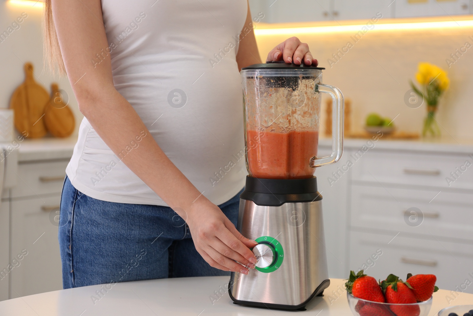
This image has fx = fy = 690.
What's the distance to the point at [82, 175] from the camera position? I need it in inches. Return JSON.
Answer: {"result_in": 47.8}
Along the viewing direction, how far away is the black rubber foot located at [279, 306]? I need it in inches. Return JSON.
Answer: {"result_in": 42.0}
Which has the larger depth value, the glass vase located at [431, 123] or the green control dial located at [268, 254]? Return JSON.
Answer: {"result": "glass vase"}
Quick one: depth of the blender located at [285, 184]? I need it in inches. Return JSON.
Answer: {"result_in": 42.2}
